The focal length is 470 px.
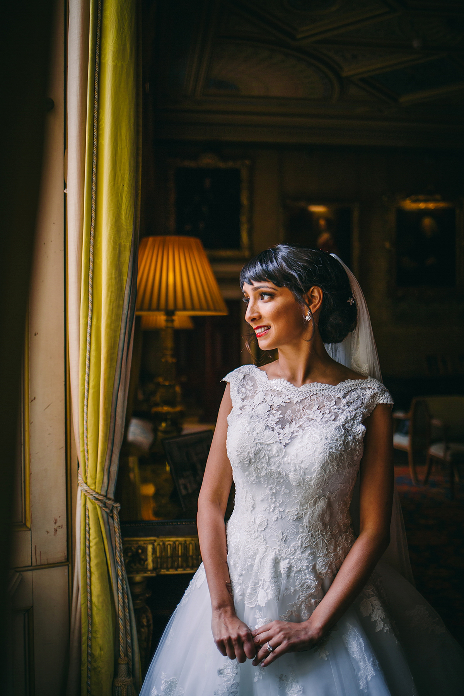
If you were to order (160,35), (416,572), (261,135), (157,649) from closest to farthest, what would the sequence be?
(157,649) < (416,572) < (160,35) < (261,135)

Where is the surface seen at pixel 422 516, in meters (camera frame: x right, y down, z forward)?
(1.79, 1.59, 4.43)

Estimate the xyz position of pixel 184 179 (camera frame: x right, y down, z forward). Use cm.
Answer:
(-80, -283, 790)

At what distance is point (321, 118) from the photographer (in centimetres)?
744

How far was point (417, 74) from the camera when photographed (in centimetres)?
636

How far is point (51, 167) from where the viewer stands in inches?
62.5

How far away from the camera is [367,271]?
27.3 ft

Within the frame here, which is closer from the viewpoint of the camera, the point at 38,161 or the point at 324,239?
the point at 38,161

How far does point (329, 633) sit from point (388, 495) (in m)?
0.39

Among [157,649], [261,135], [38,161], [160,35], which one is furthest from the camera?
[261,135]

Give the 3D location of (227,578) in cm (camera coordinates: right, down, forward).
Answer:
(-1, 66, 134)

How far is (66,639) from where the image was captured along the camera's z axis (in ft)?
5.15

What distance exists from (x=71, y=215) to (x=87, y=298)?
0.91 feet

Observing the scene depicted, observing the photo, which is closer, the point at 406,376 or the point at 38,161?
the point at 38,161

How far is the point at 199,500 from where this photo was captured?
1453 mm

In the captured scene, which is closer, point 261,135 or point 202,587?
point 202,587

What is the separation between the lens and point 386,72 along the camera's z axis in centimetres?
629

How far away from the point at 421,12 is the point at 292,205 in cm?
340

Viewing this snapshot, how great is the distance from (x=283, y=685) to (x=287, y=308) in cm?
98

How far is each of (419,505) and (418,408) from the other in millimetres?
3065

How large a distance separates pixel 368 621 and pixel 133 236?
134cm

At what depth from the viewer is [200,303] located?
2314 millimetres

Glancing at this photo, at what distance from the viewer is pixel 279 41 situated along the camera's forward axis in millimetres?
5641
